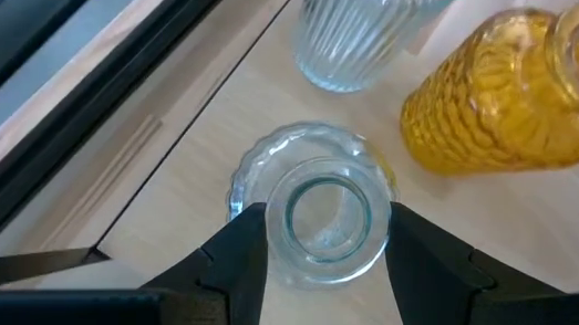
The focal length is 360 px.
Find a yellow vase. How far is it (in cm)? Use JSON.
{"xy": [515, 106], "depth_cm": 13.8}
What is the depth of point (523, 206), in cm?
22.3
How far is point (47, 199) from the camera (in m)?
0.215
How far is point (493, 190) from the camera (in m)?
0.221
